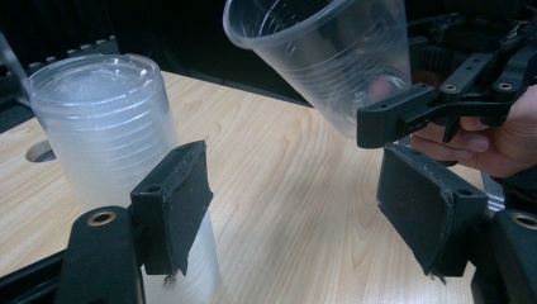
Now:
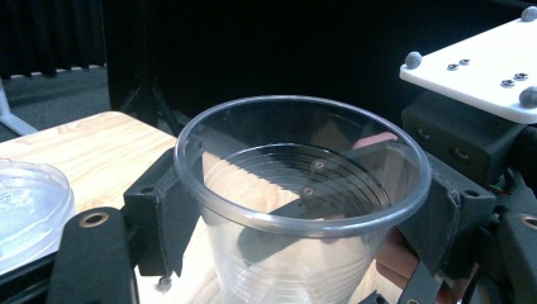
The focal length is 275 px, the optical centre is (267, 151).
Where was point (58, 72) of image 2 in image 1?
[70, 53]
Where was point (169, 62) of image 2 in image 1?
[173, 19]
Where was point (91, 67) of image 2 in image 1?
[99, 43]
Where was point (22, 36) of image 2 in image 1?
[27, 22]
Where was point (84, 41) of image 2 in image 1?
[85, 16]
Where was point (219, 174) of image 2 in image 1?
hidden
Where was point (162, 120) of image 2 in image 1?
hidden
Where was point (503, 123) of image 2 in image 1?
out of view
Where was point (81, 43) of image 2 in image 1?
[83, 19]
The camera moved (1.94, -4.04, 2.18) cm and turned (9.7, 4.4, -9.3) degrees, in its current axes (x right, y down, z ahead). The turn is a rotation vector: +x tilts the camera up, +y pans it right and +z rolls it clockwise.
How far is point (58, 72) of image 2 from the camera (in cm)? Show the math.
Match in image 1: (70, 53)
Lens distortion: small
With the camera's turn undone = (70, 53) rotated by (-9.7, -4.4, 9.3) degrees = (64, 67)
Disparity in x = 64 - 58 = 6 px, too small to triangulate
Depth by eye ≈ 190.6 cm
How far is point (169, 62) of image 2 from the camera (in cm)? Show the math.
Match in image 1: (173, 19)
Lens distortion: small
With the camera's turn undone = (173, 19) rotated by (-9.7, -4.4, 9.3) degrees = (174, 56)
Disparity in y = 56 - 62 = -6 px, too small to triangulate
Depth by eye ≈ 126.7 cm
